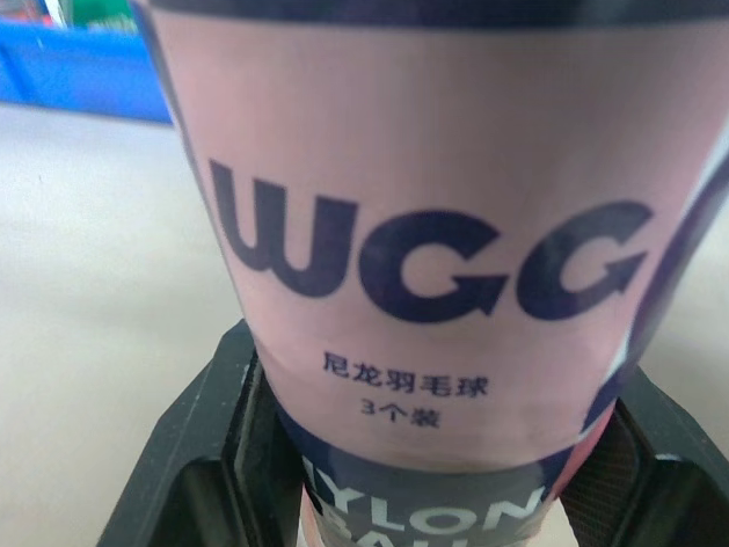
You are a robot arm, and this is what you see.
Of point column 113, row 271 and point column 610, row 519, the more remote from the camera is point column 113, row 271.
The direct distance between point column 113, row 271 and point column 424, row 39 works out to 21 centimeters.
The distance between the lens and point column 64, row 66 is 29 centimeters.
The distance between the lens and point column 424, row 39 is 3 centimeters.
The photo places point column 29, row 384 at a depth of 16 centimeters.
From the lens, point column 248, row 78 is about 4 centimeters away.
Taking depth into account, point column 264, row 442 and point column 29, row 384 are 15 centimeters apart.
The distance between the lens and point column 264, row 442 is 6 centimeters.
